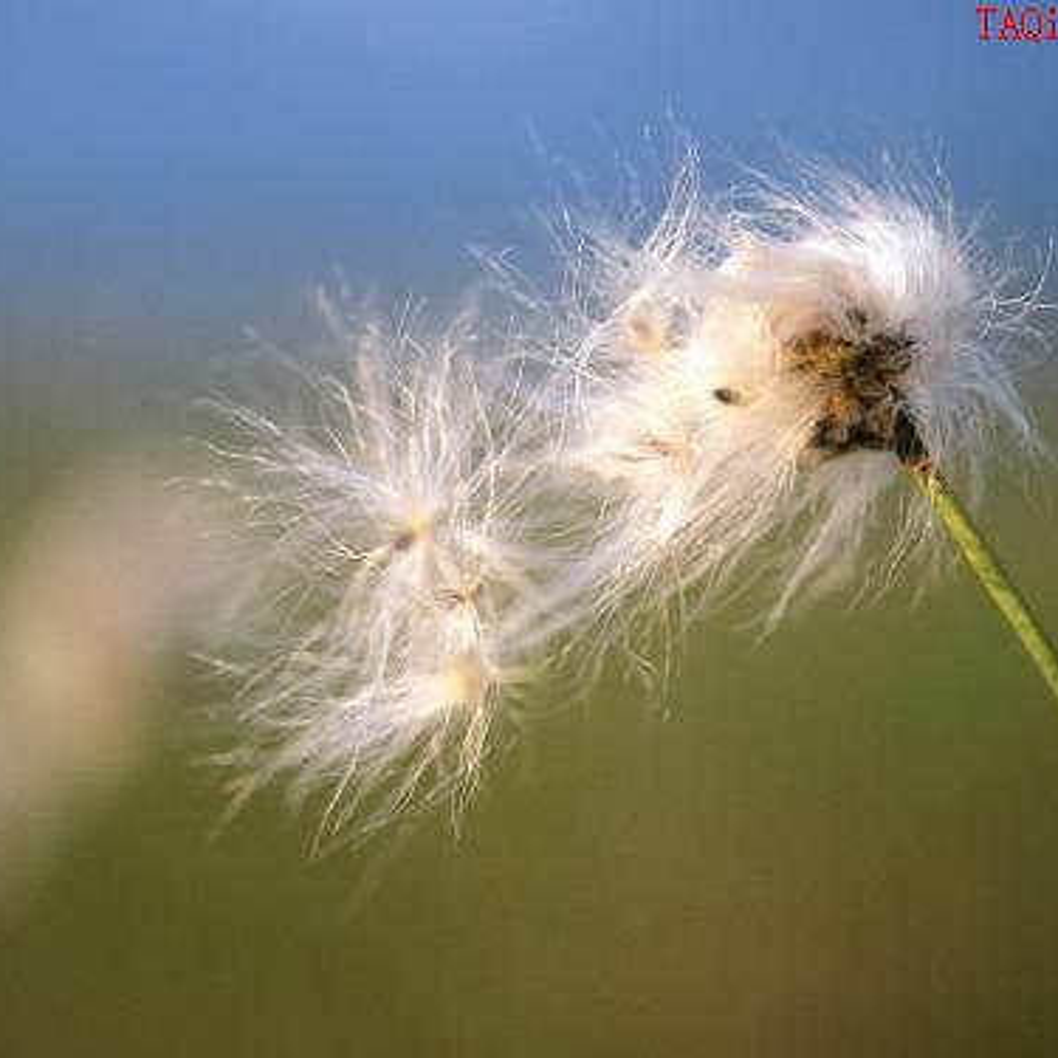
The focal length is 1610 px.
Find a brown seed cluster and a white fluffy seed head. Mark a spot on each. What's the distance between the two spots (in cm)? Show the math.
Brown seed cluster: at (856, 387), depth ≈ 10.6 cm
White fluffy seed head: at (385, 579), depth ≈ 12.3 cm
Gap across the image ≈ 3.4 cm
Depth gap = 12.3 − 10.6 = 1.7 cm
Distance = √(gap across the image² + depth gap²) = √(3.4² + 1.7²) = 3.8 cm
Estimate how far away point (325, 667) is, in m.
0.128
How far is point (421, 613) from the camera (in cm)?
12.1
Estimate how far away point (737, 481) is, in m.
0.114
